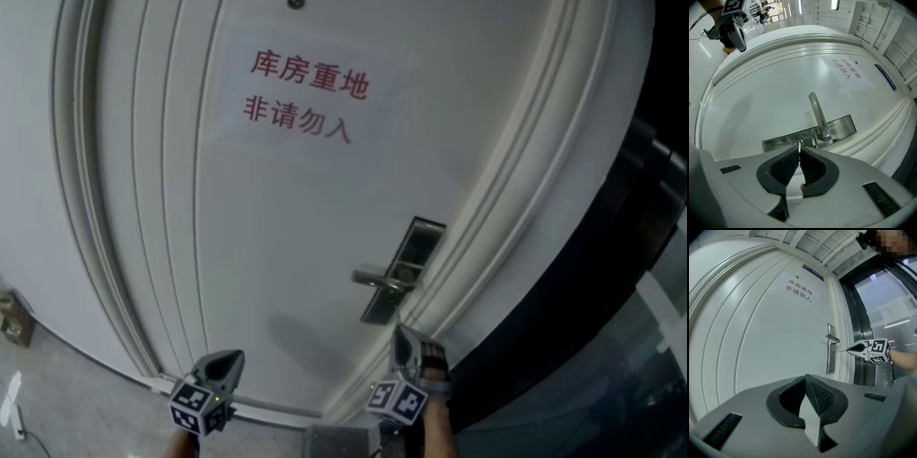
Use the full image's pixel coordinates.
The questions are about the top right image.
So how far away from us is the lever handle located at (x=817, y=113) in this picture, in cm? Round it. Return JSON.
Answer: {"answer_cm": 17}
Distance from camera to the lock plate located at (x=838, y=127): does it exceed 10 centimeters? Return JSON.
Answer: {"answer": true}
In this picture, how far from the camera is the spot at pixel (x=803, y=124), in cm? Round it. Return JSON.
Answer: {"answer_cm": 22}
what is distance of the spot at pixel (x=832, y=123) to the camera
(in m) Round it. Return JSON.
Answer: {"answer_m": 0.22}
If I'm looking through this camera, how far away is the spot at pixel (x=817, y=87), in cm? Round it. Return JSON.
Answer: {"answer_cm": 27}
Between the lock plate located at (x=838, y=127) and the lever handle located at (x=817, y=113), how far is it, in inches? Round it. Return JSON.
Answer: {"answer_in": 4}
